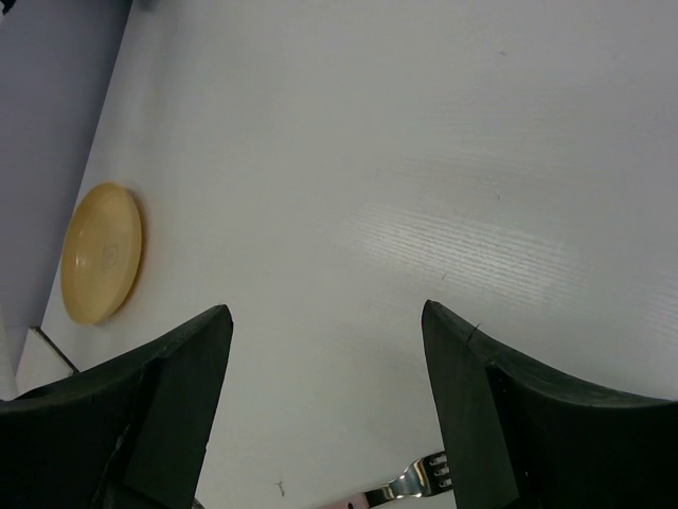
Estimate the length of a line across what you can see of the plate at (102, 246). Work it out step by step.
Real size ≈ 19.6 cm
Opposite edges: (86, 323), (116, 184)
Apparent size = √((116 - 86)² + (323 - 184)²) = 142 px
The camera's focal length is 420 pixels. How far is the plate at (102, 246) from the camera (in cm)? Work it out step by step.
Depth = focal length · real size / apparent size = 420 · 19.6 / 142 = 58.0 cm
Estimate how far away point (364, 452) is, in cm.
31.1
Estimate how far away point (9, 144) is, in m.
0.619
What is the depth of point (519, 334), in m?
0.259
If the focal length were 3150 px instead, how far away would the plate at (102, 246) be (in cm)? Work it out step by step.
Depth = focal length · real size / apparent size = 3150 · 19.6 / 142 = 434.8 cm
